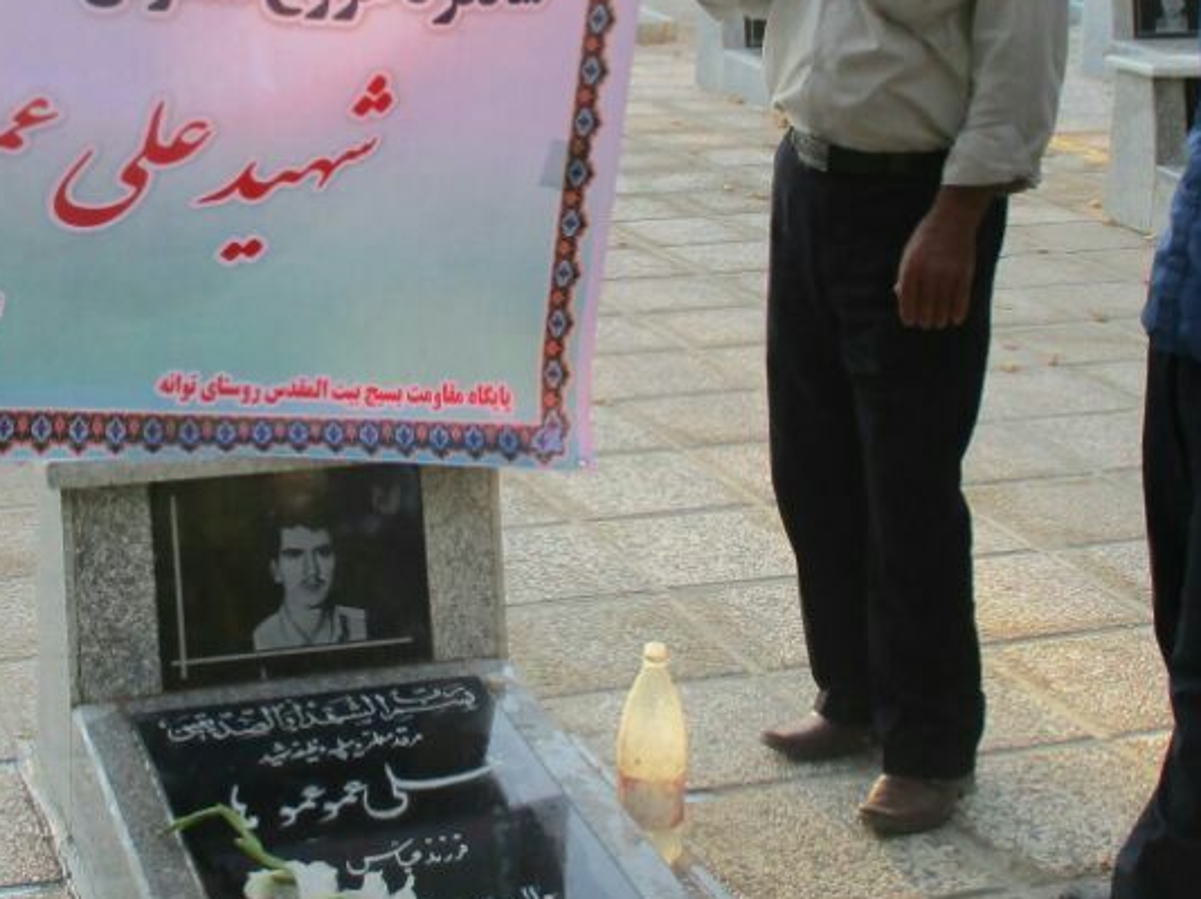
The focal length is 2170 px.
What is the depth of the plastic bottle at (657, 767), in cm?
323.4
